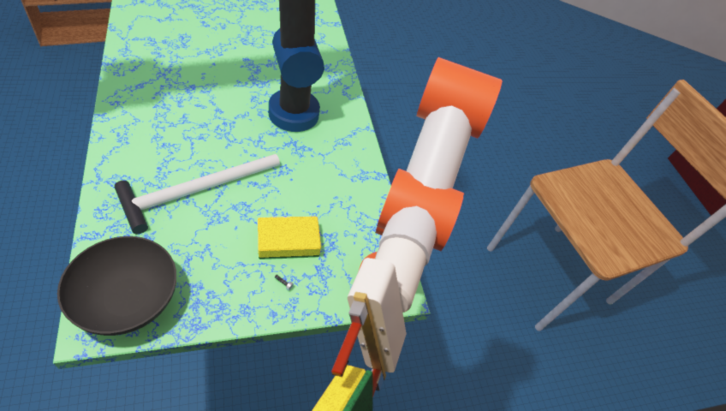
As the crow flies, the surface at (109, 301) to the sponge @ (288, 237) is 12.0 inches.
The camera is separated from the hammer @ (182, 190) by 35.6 inches.
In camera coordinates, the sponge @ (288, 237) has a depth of 34.2 inches.
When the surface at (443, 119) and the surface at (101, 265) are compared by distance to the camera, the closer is the surface at (443, 119).
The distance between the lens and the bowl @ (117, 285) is 31.2 inches.
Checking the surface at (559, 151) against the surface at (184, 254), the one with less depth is the surface at (184, 254).
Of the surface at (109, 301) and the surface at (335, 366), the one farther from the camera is the surface at (109, 301).
